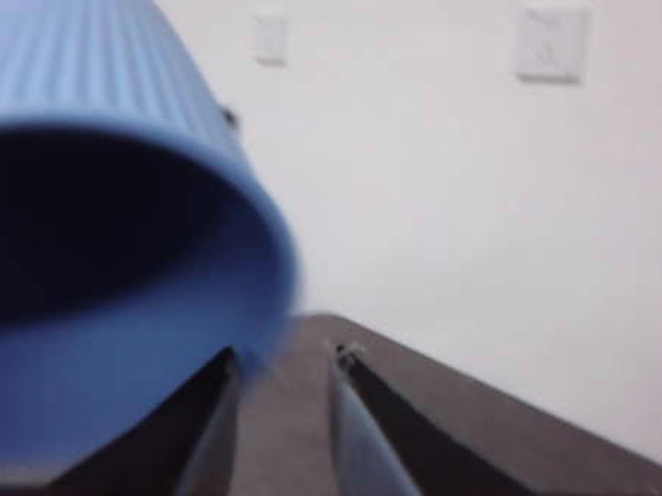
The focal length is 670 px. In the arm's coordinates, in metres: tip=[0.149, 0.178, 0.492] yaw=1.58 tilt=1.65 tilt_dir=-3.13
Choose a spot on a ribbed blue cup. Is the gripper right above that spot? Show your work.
Ribbed blue cup: at (46, 236)
Where the gripper would land: (298, 394)
Gap right in the image ≈ -0.071 m
Gap up in the image ≈ 0.074 m
Image right, in the arm's axes = (cos(yaw), sin(yaw)) = (cos(1.58), sin(1.58)) = (-0.009, 1.000)
Image up, in the arm's axes = (-sin(yaw), cos(yaw)) = (-1.000, -0.009)
Move = gap right × image right + gap up × image up = -0.071 × (-0.009, 1.000) + 0.074 × (-1.000, -0.009) = (-0.073, -0.072) m
Goal = tip + move = (0.149, 0.178) + (-0.073, -0.072) = (0.076, 0.106) m
Length of the move = √((-0.073)² + (-0.072)²) = 0.103 m
Lined up (within 0.02 m)? 0.103 ≥ 0.02, so no
